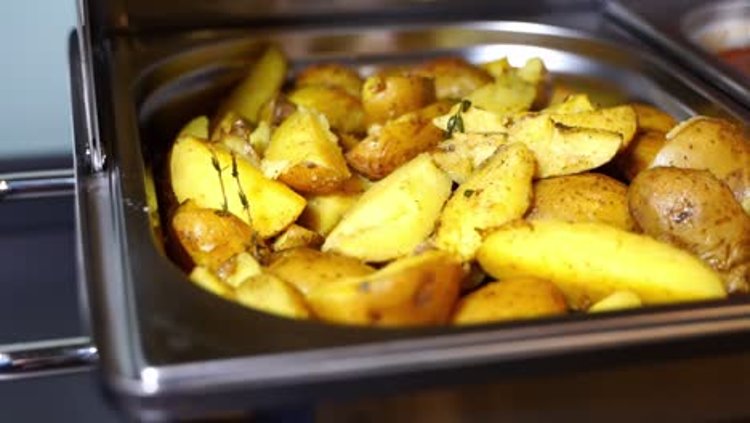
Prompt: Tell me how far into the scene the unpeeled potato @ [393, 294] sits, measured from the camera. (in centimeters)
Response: About 54.1 centimeters.

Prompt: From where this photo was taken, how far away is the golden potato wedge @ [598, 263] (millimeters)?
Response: About 577 millimeters.

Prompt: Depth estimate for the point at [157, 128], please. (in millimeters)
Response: About 745 millimeters.

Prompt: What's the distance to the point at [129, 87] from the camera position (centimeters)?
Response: About 71.2 centimeters.

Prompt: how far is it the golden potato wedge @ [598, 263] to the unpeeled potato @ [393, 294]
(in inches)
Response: About 3.4 inches.

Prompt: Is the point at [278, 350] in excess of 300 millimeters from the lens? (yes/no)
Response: Yes.

